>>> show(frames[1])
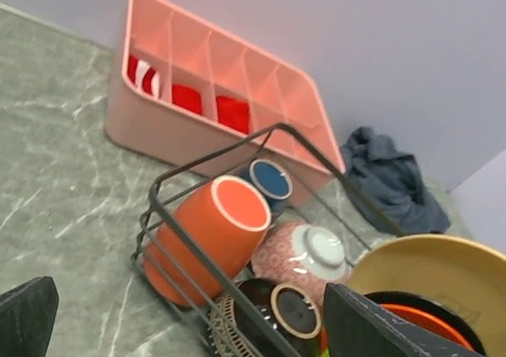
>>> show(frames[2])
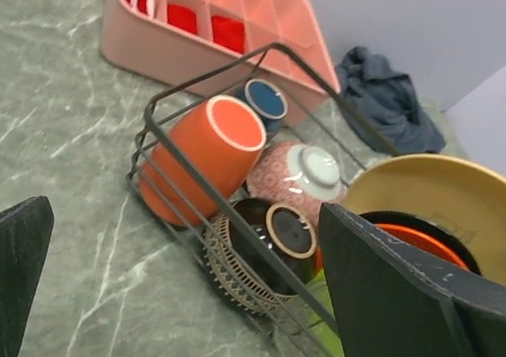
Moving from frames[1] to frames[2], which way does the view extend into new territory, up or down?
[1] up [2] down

2

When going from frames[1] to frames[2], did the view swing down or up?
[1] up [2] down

2

